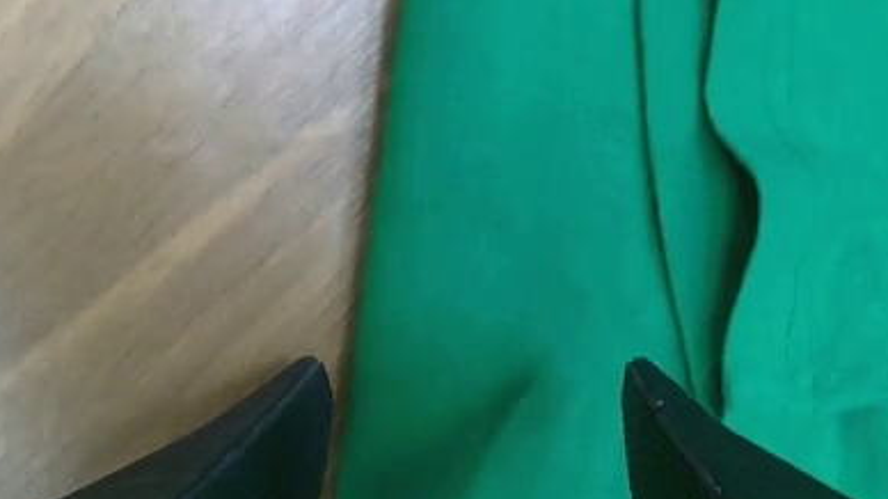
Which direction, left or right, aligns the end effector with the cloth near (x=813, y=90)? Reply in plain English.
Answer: That's right.
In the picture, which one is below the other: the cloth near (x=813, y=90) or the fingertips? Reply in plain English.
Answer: In the picture, the fingertips are below the cloth near (x=813, y=90).
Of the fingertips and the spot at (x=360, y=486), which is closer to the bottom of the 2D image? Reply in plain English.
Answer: The spot at (x=360, y=486) is closer to the bottom edge than the fingertips.
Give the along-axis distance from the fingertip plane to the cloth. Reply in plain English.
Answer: Estimated 6.2cm.
